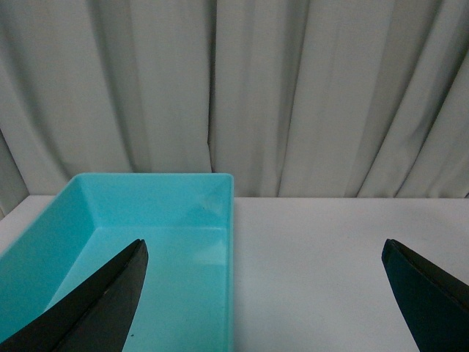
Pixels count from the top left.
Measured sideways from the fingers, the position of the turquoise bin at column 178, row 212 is 10 centimetres left.
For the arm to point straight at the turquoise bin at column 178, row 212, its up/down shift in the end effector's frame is 21 centimetres down.
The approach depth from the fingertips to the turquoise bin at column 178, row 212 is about 31 centimetres.
